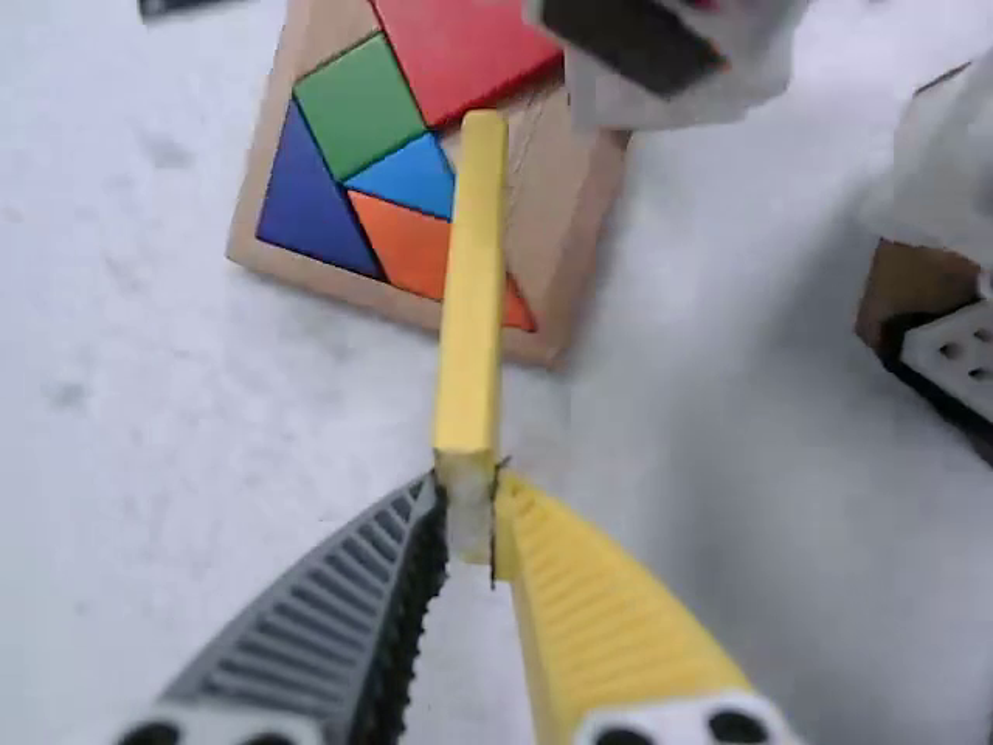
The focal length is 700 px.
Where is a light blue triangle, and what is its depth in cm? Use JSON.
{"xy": [407, 176], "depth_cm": 23.2}
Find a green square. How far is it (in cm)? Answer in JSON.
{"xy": [359, 104], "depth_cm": 23.4}
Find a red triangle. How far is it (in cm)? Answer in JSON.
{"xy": [460, 47], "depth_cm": 22.1}
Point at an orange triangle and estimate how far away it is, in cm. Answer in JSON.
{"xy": [427, 250], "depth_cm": 23.2}
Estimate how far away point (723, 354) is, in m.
0.220
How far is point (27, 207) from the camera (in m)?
0.272
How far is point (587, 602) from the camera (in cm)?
9.7
